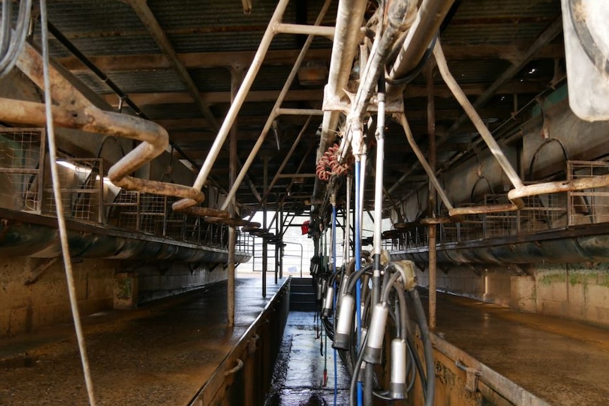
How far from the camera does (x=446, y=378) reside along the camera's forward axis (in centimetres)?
443

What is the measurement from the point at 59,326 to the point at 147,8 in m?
3.99

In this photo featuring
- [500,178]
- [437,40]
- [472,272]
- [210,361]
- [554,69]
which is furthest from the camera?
[472,272]

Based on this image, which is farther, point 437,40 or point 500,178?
point 500,178

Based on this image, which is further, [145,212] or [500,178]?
[500,178]

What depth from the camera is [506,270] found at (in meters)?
8.73

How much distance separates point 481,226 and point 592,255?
14.7 ft

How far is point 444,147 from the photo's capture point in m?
10.2

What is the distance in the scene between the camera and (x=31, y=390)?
2920 millimetres

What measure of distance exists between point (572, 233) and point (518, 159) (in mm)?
3344

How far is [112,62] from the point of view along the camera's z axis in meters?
5.76

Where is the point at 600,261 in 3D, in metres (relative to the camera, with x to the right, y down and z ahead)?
(3.46, 0.69, 5.22)

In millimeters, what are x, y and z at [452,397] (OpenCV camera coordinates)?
(1406, 1852, 4238)

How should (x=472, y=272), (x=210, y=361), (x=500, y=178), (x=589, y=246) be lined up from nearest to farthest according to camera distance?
(x=210, y=361) < (x=589, y=246) < (x=500, y=178) < (x=472, y=272)

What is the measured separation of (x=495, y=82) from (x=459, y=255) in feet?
12.3

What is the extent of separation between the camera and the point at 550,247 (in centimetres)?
567

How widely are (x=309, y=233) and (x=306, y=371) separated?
5.69 metres

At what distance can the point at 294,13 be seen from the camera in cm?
502

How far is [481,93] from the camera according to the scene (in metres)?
6.80

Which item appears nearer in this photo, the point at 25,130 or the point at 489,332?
the point at 25,130

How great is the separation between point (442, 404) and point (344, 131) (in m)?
2.96

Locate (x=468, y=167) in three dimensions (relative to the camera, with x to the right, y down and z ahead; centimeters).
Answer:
(381, -82, 1038)

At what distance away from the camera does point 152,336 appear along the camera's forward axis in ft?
16.2
